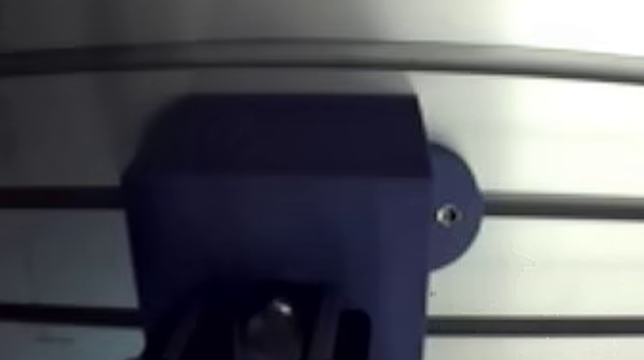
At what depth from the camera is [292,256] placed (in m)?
0.173

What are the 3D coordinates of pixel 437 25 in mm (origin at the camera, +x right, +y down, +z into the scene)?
(35, -48, 222)

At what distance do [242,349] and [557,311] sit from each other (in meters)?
0.132

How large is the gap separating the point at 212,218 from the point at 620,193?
0.144m

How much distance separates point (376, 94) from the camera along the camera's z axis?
231 millimetres

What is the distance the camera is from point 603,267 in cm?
25.0

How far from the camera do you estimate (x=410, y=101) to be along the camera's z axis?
22.3cm

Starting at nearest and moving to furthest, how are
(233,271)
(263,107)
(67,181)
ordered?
(233,271) < (263,107) < (67,181)

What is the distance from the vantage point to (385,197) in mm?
167

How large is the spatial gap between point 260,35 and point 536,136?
0.312 feet

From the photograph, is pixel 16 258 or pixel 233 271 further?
pixel 16 258

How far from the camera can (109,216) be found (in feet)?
0.835

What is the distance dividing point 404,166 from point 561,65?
0.089 metres

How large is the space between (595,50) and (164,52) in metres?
0.139

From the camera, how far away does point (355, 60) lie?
0.765 feet

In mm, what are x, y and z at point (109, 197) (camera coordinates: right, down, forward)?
(-77, 5, 257)

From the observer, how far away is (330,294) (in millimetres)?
174

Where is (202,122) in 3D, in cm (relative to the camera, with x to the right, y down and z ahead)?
(-3.3, -1.6, 20.3)

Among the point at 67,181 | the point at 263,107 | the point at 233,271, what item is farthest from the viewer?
the point at 67,181

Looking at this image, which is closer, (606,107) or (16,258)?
(606,107)

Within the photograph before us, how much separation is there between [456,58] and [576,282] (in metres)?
0.094

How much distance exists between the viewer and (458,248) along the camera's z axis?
23.6cm
